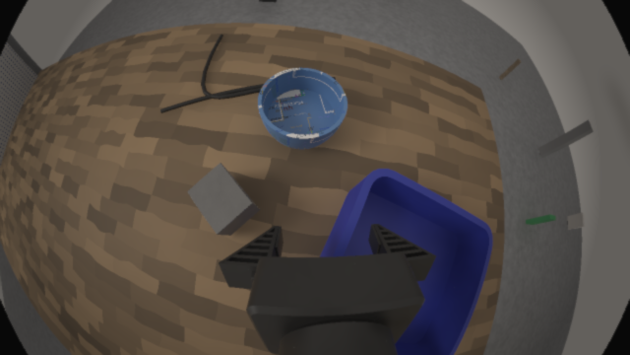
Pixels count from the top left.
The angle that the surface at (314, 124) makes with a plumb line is 90 degrees.
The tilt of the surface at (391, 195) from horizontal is 89 degrees.
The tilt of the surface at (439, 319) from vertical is 0 degrees.
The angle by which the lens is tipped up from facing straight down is 17 degrees.
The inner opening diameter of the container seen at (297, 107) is 4 inches.
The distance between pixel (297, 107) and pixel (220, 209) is 6 inches.
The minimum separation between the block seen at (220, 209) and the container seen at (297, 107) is 2 inches.
